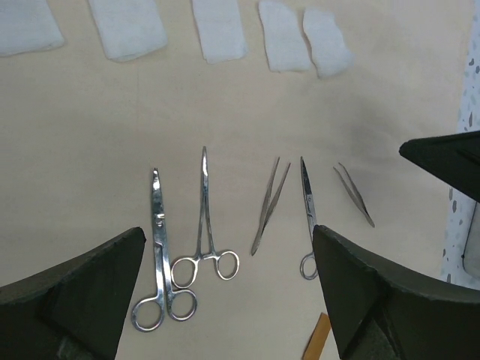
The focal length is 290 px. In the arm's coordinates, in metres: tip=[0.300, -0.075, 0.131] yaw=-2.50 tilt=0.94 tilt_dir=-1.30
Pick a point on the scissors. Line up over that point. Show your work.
Scissors: at (160, 241)
Spot straight below the gripper: (172, 211)
Offset right in the picture ≈ -0.010 m
Offset up in the picture ≈ -0.025 m
Picture right, in the arm's axes = (cos(yaw), sin(yaw)) = (cos(-2.50), sin(-2.50)) = (-0.801, -0.598)
Picture up, in the arm's axes = (-sin(yaw), cos(yaw)) = (0.598, -0.801)
Move = offset right × picture right + offset up × picture up = -0.010 × (-0.801, -0.598) + (-0.025) × (0.598, -0.801) = (-0.007, 0.026) m
New position = tip + move = (0.300, -0.075) + (-0.007, 0.026) = (0.293, -0.049) m
Length of the move = √((-0.007)² + 0.026²) = 0.027 m
Lined up to begin with (within 0.02 m)? 0.027 ≥ 0.02, so no
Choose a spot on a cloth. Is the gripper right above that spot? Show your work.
Cloth: at (28, 28)
Spot straight below the gripper: (172, 211)
Offset right in the picture ≈ -0.103 m
Offset up in the picture ≈ 0.132 m
Picture right, in the arm's axes = (cos(yaw), sin(yaw)) = (cos(-2.50), sin(-2.50)) = (-0.801, -0.598)
Picture up, in the arm's axes = (-sin(yaw), cos(yaw)) = (0.598, -0.801)
Move = offset right × picture right + offset up × picture up = -0.103 × (-0.801, -0.598) + 0.132 × (0.598, -0.801) = (0.161, -0.044) m
New position = tip + move = (0.300, -0.075) + (0.161, -0.044) = (0.461, -0.119) m
Length of the move = √(0.161² + (-0.044)²) = 0.167 m
Lined up (within 0.02 m)? 0.167 ≥ 0.02, so no
